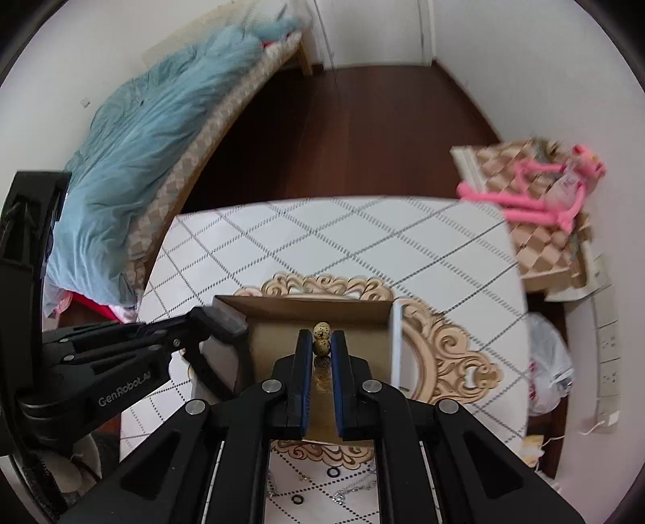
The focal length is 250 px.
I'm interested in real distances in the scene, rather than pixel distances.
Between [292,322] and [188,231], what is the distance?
0.266m

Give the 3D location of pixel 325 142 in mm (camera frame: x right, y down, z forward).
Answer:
(23, -652, 1108)

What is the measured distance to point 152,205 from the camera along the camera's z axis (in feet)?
1.558

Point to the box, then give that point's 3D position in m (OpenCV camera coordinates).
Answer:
(302, 310), at (-0.018, 0.037, 0.245)

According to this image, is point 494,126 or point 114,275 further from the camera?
point 494,126

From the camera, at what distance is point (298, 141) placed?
1.153 meters

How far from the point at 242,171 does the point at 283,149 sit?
0.772ft

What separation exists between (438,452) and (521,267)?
1.959 feet

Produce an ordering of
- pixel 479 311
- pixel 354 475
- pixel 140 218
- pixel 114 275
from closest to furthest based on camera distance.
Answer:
1. pixel 354 475
2. pixel 479 311
3. pixel 114 275
4. pixel 140 218

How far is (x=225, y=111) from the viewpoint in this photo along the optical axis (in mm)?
665

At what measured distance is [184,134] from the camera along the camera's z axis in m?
0.515

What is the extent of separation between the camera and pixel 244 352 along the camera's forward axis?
0.250 meters

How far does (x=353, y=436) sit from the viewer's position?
0.064 metres

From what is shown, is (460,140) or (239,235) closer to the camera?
(239,235)

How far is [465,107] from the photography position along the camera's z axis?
3.511ft

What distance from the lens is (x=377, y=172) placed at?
950 mm

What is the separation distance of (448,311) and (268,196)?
932 millimetres

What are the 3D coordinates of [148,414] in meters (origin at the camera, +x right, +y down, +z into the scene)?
(-0.259, 0.211, 0.261)
